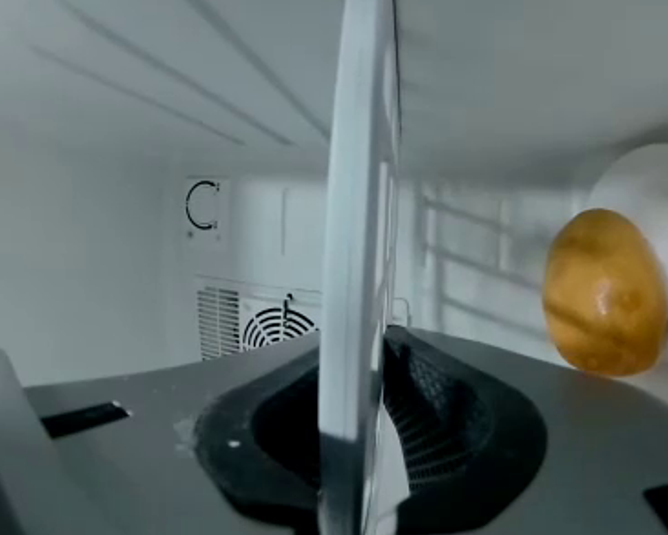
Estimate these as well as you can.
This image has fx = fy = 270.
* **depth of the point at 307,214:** 9 in
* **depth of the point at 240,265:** 10 in
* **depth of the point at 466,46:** 3 in
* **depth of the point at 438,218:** 8 in
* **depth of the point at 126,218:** 9 in
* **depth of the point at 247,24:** 3 in
